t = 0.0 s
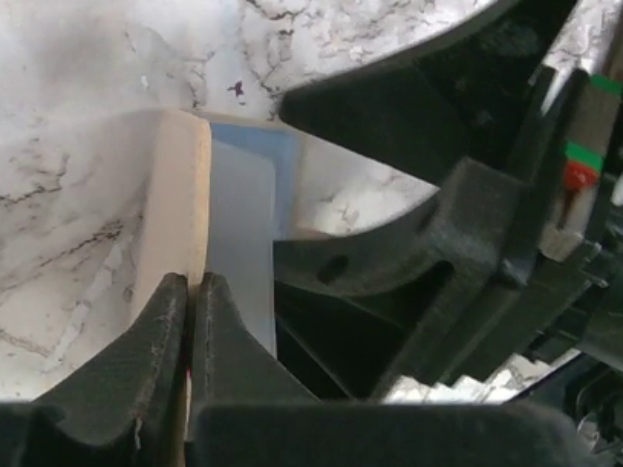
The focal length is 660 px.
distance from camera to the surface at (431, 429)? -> 3.5 cm
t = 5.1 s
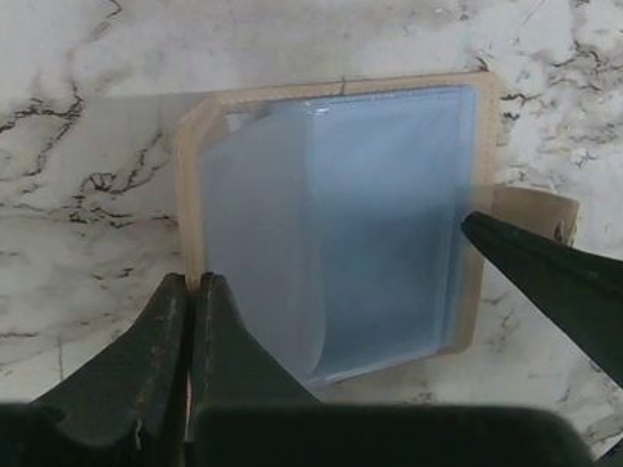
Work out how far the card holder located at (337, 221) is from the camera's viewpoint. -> 20.8 cm
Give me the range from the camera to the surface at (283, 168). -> 19.3 cm
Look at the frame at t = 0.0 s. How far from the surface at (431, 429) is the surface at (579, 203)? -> 11.8 cm
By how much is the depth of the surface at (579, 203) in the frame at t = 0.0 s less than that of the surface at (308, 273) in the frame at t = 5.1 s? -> 6.7 cm
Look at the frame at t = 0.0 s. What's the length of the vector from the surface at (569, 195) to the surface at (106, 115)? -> 14.4 cm
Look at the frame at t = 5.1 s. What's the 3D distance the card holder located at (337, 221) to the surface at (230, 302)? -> 9.0 cm
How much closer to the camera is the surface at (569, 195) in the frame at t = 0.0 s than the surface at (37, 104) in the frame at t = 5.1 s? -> 2.2 cm
